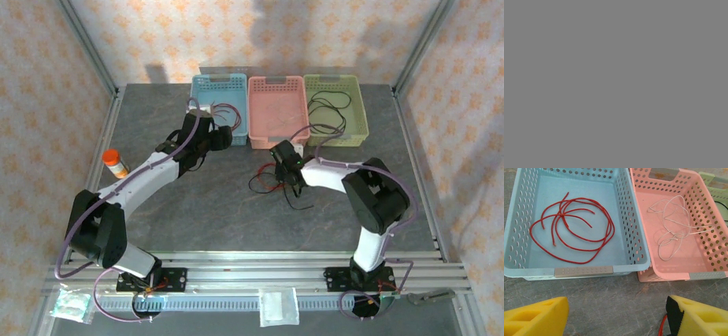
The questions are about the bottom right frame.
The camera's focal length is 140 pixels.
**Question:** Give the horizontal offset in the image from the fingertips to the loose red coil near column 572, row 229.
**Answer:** Left 96 mm.

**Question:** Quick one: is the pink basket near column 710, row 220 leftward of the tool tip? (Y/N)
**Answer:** N.

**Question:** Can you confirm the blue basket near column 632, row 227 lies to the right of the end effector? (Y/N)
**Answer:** Y.

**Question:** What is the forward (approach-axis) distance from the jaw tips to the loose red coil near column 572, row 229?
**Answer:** 222 mm.

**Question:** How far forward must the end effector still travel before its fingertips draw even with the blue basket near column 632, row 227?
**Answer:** 199 mm.

